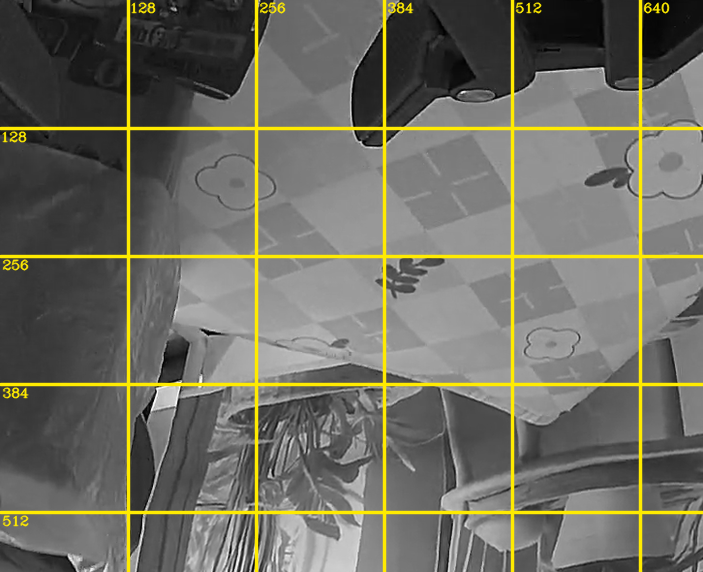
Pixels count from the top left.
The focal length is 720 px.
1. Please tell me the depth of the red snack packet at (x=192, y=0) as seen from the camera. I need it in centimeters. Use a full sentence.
The depth of the red snack packet at (x=192, y=0) is 28.1 cm.
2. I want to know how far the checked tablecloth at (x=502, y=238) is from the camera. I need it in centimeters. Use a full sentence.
Seen from the camera, the checked tablecloth at (x=502, y=238) lies at a depth of 41.4 cm.
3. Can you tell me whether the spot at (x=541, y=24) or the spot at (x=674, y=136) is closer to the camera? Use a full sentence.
Between the spot at (x=674, y=136) and the spot at (x=541, y=24), the nearer to the camera turns out to be the spot at (x=541, y=24).
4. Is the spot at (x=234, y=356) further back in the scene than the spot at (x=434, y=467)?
yes
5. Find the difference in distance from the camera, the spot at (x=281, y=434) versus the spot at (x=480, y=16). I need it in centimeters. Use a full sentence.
Along the optical axis, the spot at (x=281, y=434) is offset behind the spot at (x=480, y=16) by 98.3 cm.
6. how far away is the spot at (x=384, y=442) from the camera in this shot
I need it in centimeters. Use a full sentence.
The spot at (x=384, y=442) has a depth from the camera of 96.9 cm.
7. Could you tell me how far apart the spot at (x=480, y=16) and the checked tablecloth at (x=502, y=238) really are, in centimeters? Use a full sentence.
The distance separating the spot at (x=480, y=16) and the checked tablecloth at (x=502, y=238) is roughly 33.8 cm.
